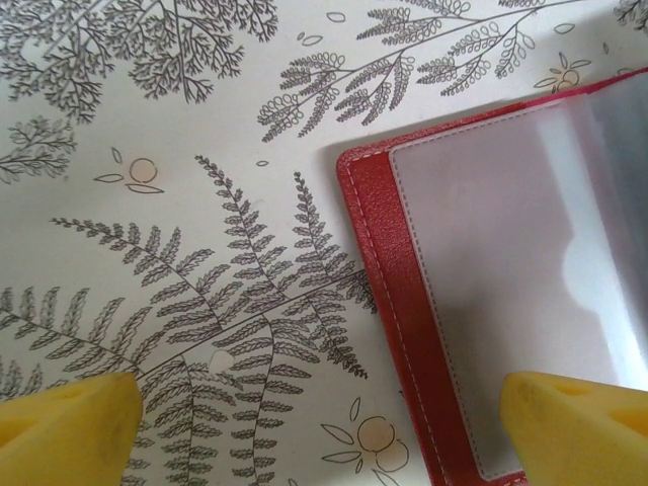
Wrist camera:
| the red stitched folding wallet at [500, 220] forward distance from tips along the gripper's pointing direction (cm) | 3.4 |
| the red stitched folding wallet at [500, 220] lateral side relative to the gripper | right |
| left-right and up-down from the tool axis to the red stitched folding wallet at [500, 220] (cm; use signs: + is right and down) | (4.7, -2.9) |
